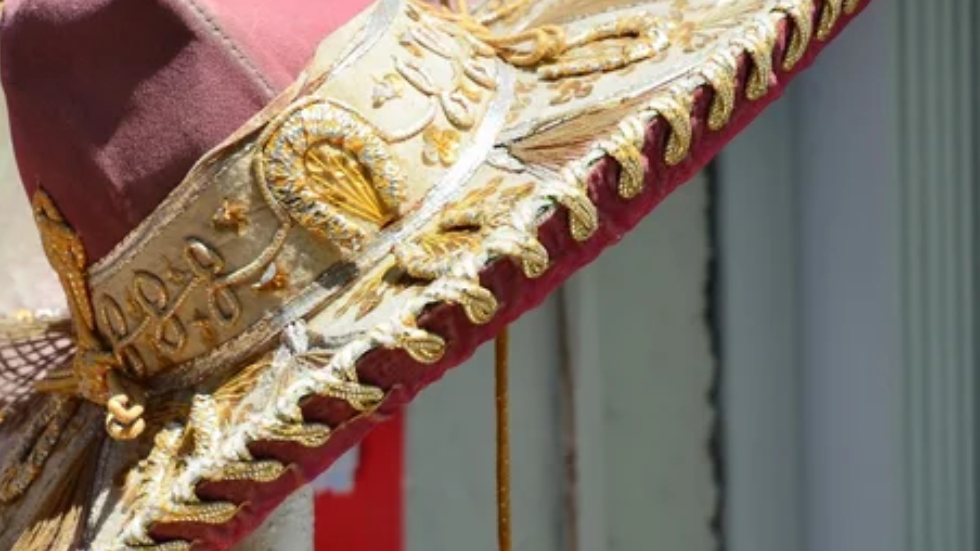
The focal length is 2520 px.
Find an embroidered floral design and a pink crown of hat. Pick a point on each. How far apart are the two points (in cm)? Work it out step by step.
Embroidered floral design: pixel (332, 174), depth: about 109.3 cm
Pink crown of hat: pixel (157, 42), depth: about 110.3 cm
Gap across the image: about 9.6 cm
Depth gap = 110.3 - 109.3 = 1.0 cm
Total distance = sqrt(gap across the image^2 + depth gap^2) = sqrt(9.6^2 + 1.0^2) = 9.7 cm
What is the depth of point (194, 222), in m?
1.11
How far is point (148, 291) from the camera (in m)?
1.13
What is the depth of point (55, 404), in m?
1.23
